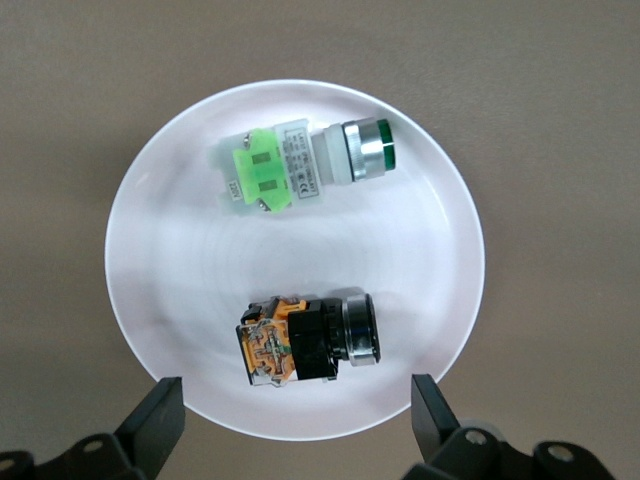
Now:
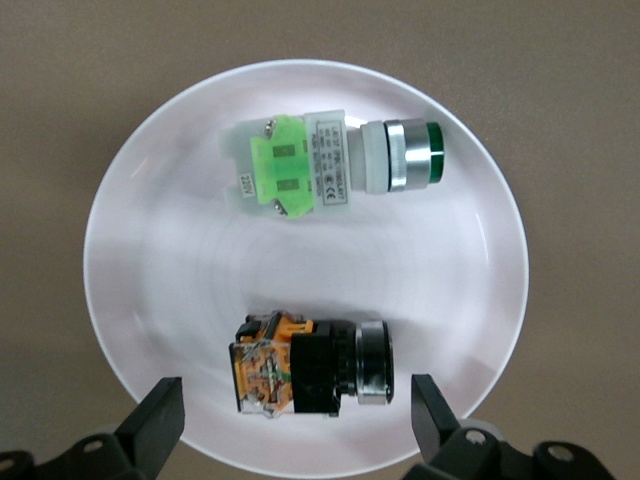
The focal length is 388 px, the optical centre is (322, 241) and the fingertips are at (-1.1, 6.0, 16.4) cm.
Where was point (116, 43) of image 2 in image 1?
[113, 85]
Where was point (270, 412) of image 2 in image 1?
[277, 382]
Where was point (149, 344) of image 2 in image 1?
[168, 338]
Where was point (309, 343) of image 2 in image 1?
[303, 318]
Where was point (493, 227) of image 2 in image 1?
[450, 203]
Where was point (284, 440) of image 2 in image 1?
[292, 405]
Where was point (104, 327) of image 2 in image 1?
[129, 327]
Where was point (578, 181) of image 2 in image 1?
[519, 154]
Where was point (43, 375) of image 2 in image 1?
[80, 376]
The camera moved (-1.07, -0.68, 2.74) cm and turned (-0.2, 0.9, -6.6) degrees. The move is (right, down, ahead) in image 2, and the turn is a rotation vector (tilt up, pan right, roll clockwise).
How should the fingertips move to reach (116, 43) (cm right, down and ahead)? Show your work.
Match in image 1: (113, 85)
Lens distortion: small, but there's too little parallax to triangulate reliably
Estimated depth ≈ 15.7 cm
Right of the camera = (x - centre x) * depth / focal length = (116 - 322) * 15.7 / 388 = -8.3 cm
Down from the camera = (y - centre y) * depth / focal length = (43 - 241) * 15.7 / 388 = -8.0 cm
From the fingertips = (right, down, depth) - fingertips = (-8.3, -8.0, 15.7) - (-1.1, 6.0, 16.4) = (-7.2, -14.0, -0.7) cm
Would closing now pinch that exact spot? no
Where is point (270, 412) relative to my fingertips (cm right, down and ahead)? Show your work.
Match in image 1: (277, 382)
Lens distortion: small
Corrected for the turn = (277, 382) rotated by (0.2, -0.9, 6.6) degrees = (255, 374)
Disparity in y = 374 - 412 = -38 px
Pixels from centre = 374 - 241 = 133 px
Depth = (focal length * move down - pixels from centre * move ahead) / disparity = (388 * (-0.68) - 133 * 2.74) / (-38) = (-263.84 - 364.42) / (-38) = -628.26 / (-38) = 16.5 cm
Right of the camera = (x - centre x) * depth / focal length = (270 - 322) * 16.5 / 388 = -2.2 cm
Down from the camera = (y - centre y) * depth / focal length = (412 - 241) * 16.5 / 388 = 7.3 cm
From the fingertips = (right, down, depth) - fingertips = (-2.2, 7.3, 16.5) - (-1.1, 6.0, 16.4) = (-1.1, 1.3, 0.1) cm
Would closing now pinch that exact spot? maybe
